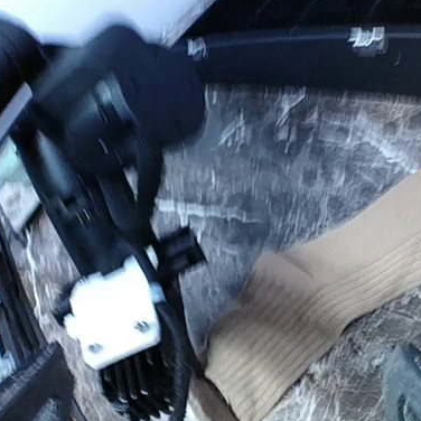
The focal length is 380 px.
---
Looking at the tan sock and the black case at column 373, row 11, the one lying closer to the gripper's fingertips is the tan sock.
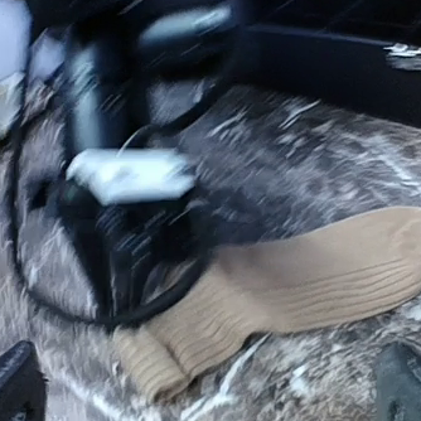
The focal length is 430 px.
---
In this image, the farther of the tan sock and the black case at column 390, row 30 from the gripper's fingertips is the black case.
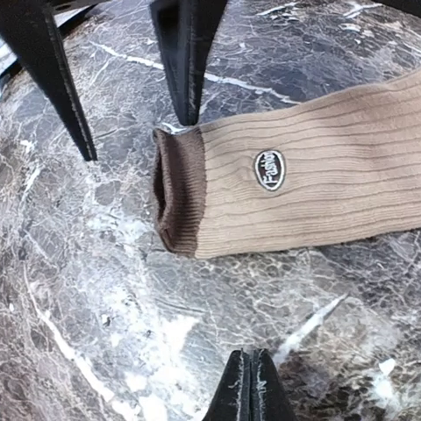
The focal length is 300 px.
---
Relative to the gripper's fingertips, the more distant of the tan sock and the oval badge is the tan sock.
